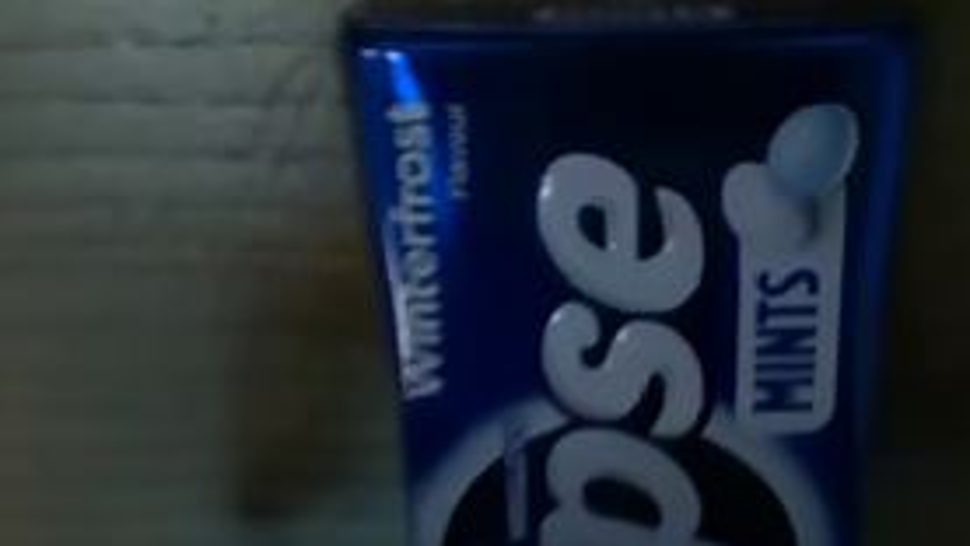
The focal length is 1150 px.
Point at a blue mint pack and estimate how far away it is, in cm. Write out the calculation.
Position in the image: (632, 145)
Edges: (404, 428), (863, 428)
Span in pixels = 863 − 404 = 459 px
Real span ≈ 3.2 cm
Depth = focal length × real span / span in pixels = 1150 × 3.2 / 459 = 8.0 cm
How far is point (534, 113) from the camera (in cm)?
7.5
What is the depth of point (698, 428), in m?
0.080
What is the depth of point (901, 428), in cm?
10.9
